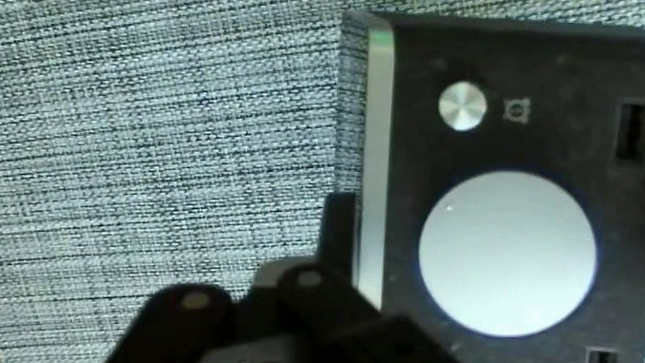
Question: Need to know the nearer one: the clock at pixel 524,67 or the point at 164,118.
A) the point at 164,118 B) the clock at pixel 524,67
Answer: B

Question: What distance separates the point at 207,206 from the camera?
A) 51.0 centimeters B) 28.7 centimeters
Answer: B

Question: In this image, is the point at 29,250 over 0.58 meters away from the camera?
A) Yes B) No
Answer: B

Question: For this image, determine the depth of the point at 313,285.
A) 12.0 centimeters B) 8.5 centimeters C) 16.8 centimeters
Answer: A

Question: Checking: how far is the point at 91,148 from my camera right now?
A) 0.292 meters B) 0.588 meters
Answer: A

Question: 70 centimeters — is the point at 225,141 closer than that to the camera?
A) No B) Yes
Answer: B

